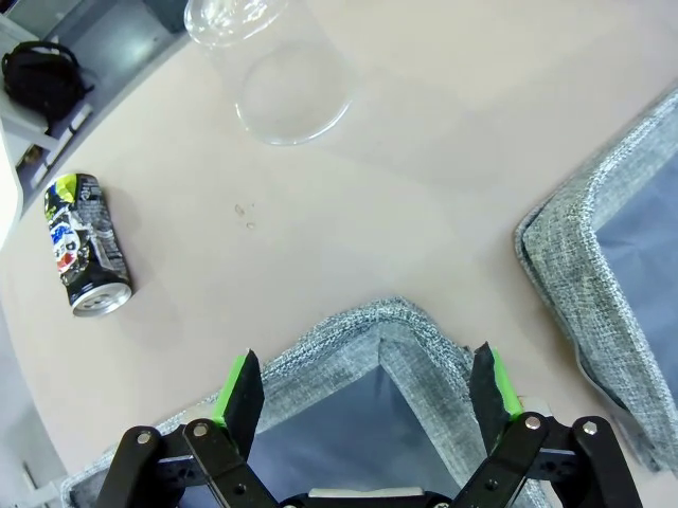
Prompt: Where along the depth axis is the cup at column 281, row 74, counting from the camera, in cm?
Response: 26.3 cm.

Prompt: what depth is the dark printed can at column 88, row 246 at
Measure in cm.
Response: 24.3 cm.

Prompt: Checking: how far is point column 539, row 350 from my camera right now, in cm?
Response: 21.4 cm.

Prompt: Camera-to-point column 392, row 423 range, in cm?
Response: 22.3 cm.

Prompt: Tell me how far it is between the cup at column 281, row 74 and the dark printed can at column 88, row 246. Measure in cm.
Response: 19.3 cm.

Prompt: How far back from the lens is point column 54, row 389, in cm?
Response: 28.9 cm.

